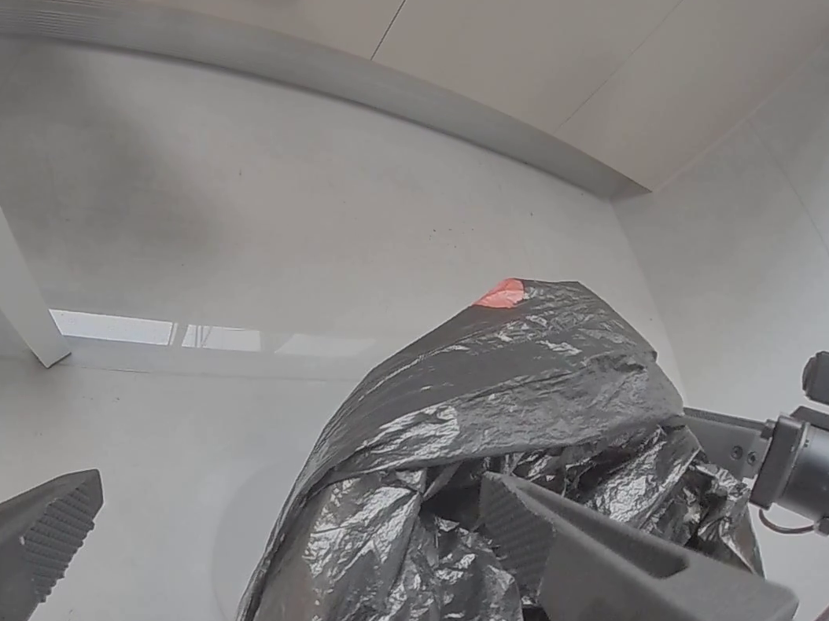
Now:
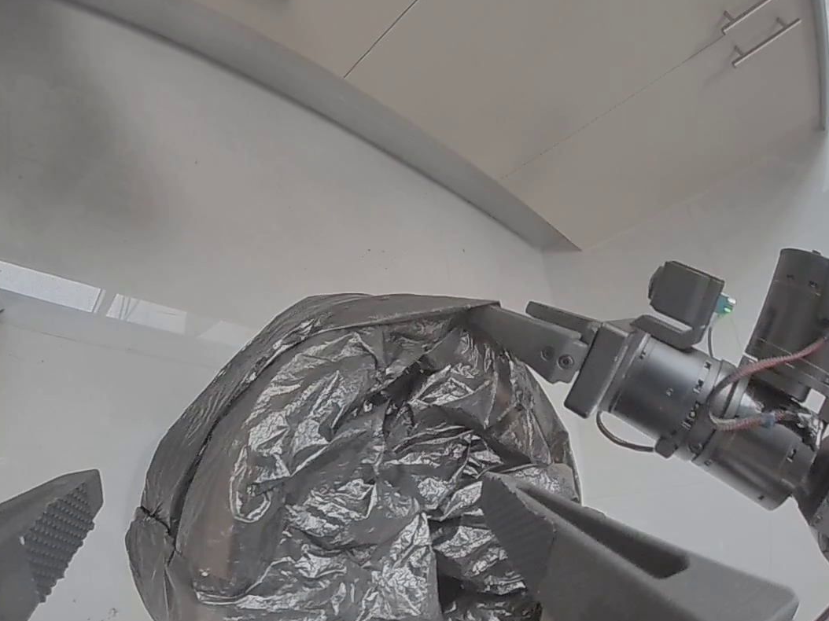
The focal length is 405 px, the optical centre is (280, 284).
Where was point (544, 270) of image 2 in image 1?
[617, 220]
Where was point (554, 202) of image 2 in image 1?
[614, 145]
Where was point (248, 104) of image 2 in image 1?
[281, 107]
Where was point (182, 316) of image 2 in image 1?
[254, 332]
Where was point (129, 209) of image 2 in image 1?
[182, 233]
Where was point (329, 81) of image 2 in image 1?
[357, 67]
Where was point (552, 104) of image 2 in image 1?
[591, 41]
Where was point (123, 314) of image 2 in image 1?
[198, 342]
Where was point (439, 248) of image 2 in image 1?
[505, 217]
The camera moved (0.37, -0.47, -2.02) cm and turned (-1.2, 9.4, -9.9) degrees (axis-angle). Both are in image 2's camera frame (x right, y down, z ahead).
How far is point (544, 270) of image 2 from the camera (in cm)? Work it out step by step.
Same point in image 1: (617, 220)
Lens distortion: too large to triangulate
Depth: about 97.8 cm
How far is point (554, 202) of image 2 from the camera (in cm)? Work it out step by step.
Same point in image 1: (614, 145)
Lens distortion: too large to triangulate
Depth: about 73.9 cm
